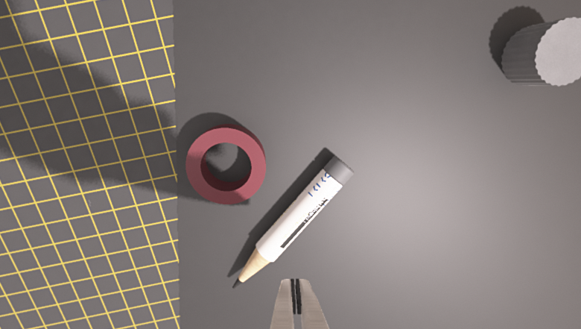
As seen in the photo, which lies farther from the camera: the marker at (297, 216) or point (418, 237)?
I think point (418, 237).
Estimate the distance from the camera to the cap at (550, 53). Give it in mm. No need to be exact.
Maybe 181 mm.
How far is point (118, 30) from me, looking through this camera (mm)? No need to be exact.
I'd say 180 mm.
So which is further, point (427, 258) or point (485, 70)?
Point (427, 258) is deeper.
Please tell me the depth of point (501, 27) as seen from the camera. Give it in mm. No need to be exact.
It's roughly 200 mm from the lens.
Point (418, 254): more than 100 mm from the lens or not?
Yep.
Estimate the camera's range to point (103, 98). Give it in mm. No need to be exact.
It's about 189 mm away.
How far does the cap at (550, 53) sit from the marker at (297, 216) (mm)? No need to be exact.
Somewhere around 181 mm.
